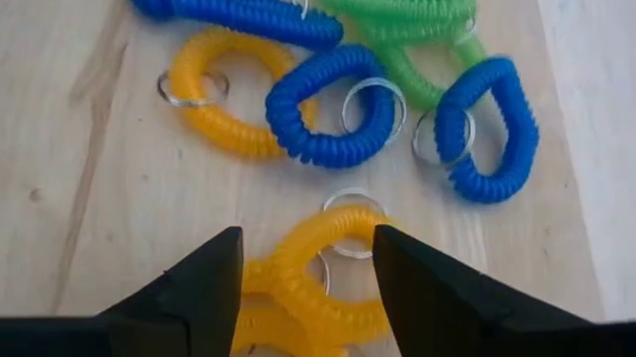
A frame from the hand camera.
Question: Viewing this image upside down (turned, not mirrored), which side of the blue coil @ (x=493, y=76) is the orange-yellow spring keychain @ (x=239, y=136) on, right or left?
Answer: Right

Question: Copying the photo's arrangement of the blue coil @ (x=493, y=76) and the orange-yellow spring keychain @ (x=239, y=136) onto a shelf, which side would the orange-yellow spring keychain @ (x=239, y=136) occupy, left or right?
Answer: Left

